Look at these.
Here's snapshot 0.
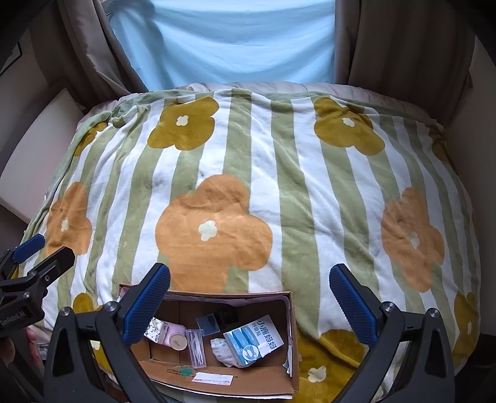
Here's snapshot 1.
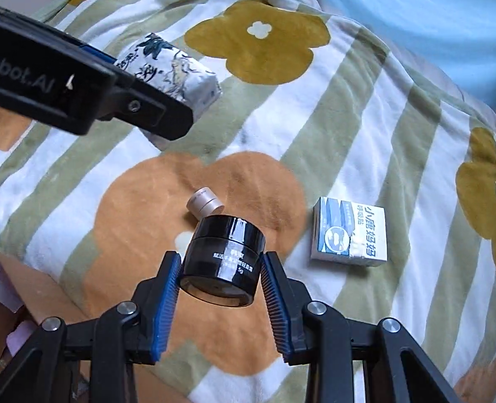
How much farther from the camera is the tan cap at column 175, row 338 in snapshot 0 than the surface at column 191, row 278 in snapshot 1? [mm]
180 mm.
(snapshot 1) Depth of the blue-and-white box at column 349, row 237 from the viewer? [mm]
259 mm.
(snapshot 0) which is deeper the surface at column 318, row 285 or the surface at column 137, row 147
The surface at column 137, row 147.
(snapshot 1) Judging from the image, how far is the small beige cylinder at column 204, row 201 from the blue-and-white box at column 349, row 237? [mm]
158 mm.
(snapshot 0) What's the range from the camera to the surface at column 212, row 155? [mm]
527 mm.
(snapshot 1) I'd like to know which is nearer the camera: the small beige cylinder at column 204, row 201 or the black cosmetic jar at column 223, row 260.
The black cosmetic jar.
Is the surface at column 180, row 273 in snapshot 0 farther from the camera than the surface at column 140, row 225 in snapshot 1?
Yes.
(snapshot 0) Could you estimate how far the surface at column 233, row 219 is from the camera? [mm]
425 mm.
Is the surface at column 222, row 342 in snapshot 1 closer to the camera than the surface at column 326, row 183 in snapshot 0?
Yes.
